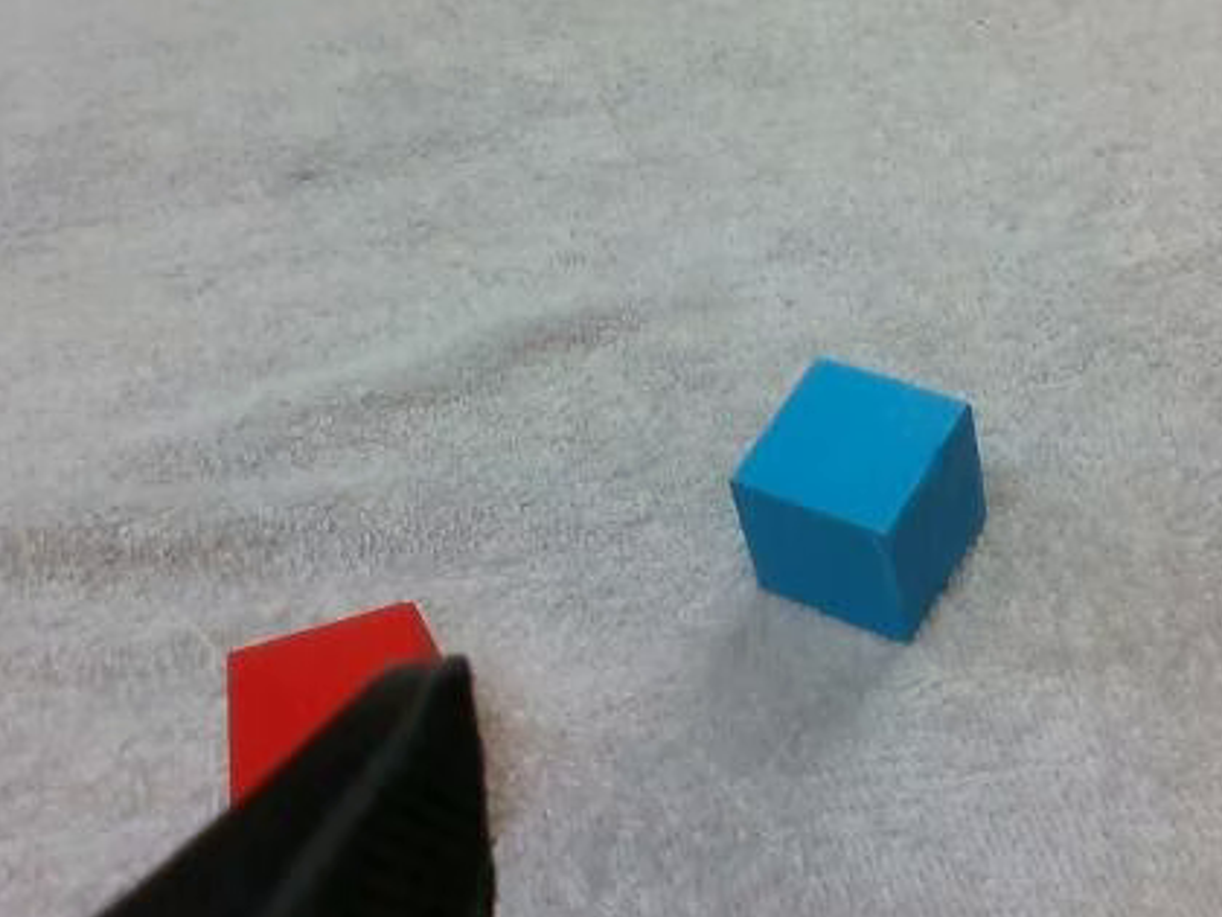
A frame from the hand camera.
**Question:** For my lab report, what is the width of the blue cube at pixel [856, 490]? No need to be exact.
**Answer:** around 2 in

